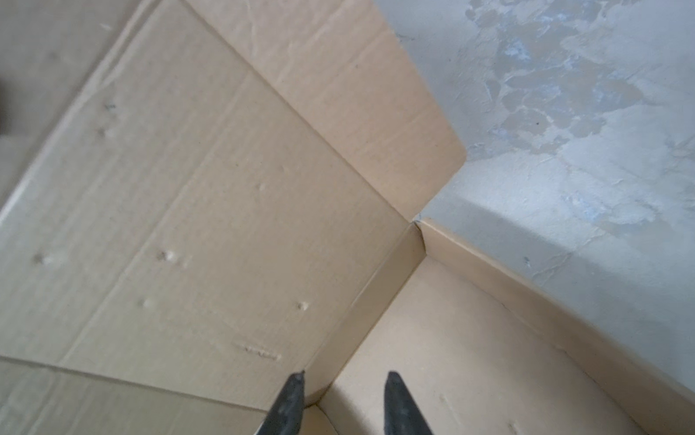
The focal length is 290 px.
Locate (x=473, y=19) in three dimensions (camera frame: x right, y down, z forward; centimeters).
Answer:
(11.5, -16.9, 27.5)

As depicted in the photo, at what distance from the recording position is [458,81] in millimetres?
262

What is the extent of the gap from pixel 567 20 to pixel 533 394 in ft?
0.847

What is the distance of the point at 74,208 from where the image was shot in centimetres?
8.1

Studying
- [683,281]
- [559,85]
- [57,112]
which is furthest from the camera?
[559,85]

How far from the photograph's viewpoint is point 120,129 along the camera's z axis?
0.079 meters

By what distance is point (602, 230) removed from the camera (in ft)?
0.610

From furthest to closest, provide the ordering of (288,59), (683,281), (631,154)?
(631,154)
(683,281)
(288,59)

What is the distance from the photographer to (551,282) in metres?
0.188

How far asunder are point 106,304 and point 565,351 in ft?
0.736

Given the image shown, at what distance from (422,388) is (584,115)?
210 millimetres

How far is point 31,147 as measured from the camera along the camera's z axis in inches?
2.79

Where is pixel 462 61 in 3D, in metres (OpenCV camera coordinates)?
(0.102, -0.129, 0.267)

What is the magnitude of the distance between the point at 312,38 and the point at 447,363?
0.194 m

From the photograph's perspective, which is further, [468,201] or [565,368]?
[468,201]

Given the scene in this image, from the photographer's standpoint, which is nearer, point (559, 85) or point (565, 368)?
point (565, 368)

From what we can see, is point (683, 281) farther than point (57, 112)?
Yes

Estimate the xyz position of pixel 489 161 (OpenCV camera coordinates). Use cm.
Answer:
(10.9, -4.0, 22.8)

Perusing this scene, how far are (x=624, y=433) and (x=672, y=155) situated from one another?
15.3 centimetres

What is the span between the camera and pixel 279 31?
0.280 feet

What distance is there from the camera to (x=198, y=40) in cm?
7.6

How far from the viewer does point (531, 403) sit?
17.3cm

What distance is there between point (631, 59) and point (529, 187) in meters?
0.108
